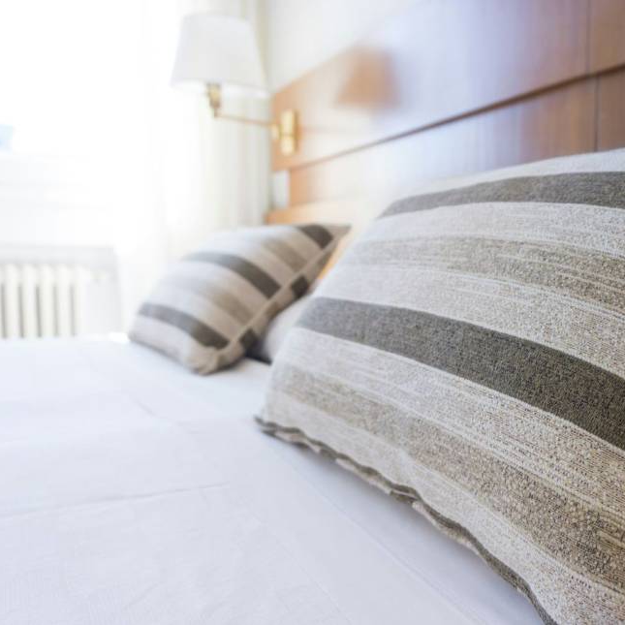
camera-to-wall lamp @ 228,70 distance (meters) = 1.95
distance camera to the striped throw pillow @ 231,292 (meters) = 1.45
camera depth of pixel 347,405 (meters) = 0.92
